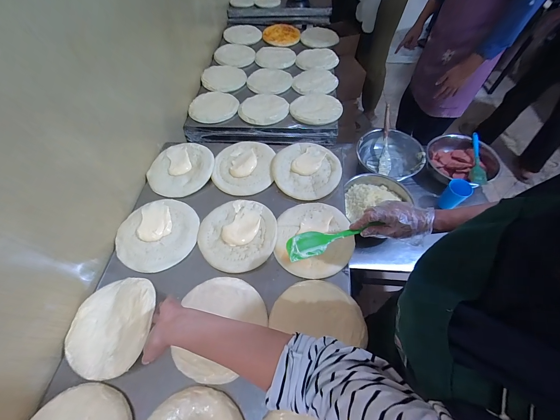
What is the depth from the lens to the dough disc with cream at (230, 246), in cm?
62.3
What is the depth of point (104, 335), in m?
0.50
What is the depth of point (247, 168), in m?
0.73
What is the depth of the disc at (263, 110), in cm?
96.9
